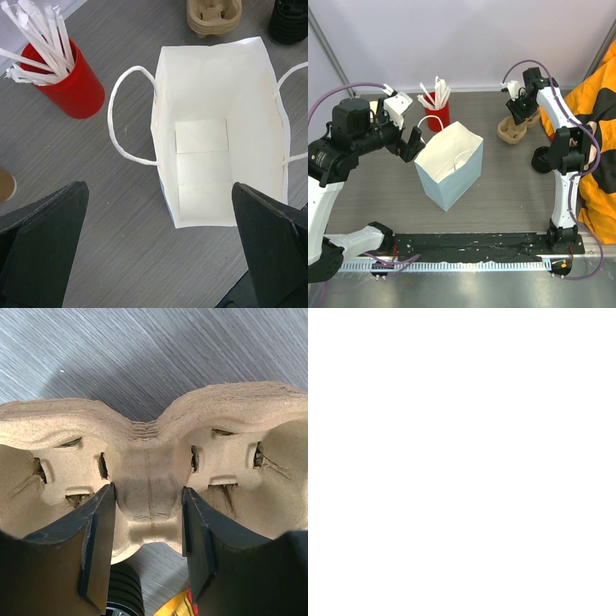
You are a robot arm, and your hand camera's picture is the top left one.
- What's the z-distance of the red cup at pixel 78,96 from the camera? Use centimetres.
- That's 48.8 cm.
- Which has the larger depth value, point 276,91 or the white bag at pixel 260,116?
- The white bag at pixel 260,116 is more distant.
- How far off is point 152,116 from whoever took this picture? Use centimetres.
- Roughly 27.8 cm.
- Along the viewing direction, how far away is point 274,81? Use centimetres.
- 26.6 cm from the camera.
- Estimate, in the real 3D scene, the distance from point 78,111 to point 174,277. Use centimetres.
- About 38.7 cm apart.
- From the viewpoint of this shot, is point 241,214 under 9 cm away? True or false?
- false
